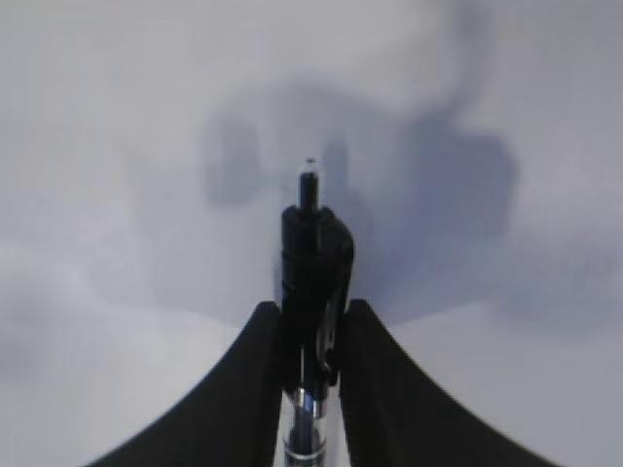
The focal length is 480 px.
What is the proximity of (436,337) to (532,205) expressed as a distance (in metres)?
0.045

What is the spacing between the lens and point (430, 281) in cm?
12.8

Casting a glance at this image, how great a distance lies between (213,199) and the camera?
0.398 feet

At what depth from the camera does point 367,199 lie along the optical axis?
0.120 meters

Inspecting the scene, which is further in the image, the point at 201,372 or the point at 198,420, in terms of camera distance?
the point at 201,372

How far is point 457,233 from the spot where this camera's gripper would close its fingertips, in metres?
0.043

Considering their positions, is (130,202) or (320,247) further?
(130,202)

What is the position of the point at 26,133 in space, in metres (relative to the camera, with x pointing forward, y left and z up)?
(0.117, 0.069, 0.020)

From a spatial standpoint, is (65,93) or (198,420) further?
(65,93)

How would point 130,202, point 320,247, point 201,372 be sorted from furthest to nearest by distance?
point 201,372 > point 130,202 > point 320,247

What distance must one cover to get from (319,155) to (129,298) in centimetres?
6.8

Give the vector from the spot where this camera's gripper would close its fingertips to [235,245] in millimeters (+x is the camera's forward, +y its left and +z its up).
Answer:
(5, 19, 17)

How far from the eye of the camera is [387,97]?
0.360 feet

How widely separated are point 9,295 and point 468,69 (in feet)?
0.444

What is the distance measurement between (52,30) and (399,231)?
93 mm

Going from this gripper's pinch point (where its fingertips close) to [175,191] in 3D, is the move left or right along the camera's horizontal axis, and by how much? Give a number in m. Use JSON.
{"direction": "left", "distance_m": 0.034}

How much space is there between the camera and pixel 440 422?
0.226 feet

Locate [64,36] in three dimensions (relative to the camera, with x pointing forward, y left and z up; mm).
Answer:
(107, 55, 40)

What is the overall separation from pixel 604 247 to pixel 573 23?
5.6 cm

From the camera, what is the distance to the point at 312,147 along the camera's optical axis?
0.115 metres

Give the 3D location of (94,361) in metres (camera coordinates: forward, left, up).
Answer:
(0.144, 0.065, -0.044)

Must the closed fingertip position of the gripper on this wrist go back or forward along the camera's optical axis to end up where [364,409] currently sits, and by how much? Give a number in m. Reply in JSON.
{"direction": "back", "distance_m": 0.036}

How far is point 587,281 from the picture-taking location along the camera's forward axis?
0.125m

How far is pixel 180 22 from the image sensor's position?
105 mm

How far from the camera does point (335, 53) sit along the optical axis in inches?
4.18

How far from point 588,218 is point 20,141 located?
0.141 metres

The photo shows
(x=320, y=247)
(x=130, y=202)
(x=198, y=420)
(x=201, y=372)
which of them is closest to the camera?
(x=198, y=420)
